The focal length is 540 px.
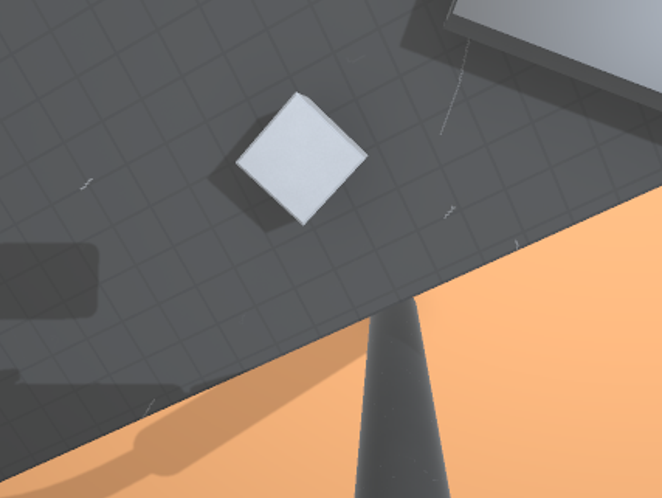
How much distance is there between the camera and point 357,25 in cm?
23.0

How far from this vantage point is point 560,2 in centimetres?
19.4

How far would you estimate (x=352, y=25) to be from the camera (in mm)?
230

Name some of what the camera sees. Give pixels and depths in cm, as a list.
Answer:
- box (653, 2): 19.1 cm
- block (301, 157): 20.8 cm

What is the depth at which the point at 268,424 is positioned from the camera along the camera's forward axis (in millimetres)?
1132

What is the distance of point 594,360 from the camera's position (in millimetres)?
1035

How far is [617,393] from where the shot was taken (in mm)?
1043

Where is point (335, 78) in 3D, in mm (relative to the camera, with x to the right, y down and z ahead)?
(2, -73, 235)

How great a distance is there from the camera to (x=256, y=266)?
0.841 feet

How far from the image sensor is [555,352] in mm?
1039
